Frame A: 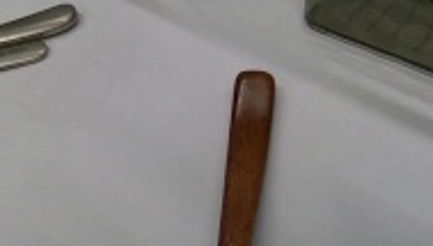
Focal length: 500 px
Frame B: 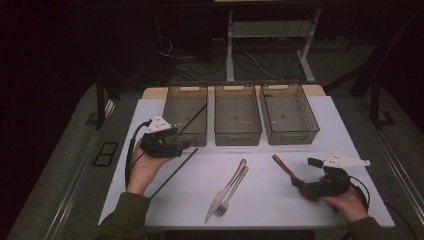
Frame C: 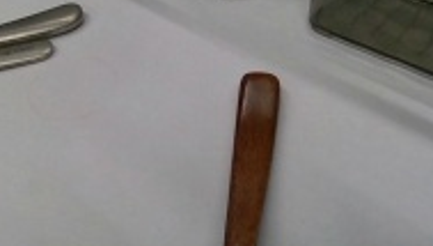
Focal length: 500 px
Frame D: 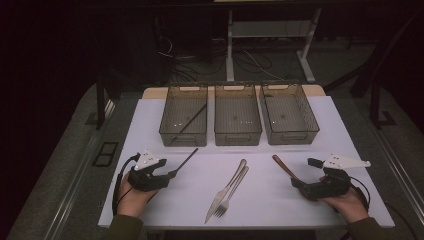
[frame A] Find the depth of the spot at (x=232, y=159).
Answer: Roughly 17.3 cm.
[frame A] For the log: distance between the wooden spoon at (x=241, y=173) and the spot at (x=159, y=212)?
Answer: They're about 3.0 cm apart.
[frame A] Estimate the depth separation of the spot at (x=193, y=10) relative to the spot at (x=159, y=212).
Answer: Depth difference is 7.4 cm.
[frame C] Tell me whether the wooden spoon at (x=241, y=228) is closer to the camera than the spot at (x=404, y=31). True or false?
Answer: True
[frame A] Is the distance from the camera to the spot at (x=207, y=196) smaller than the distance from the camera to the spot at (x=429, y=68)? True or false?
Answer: True
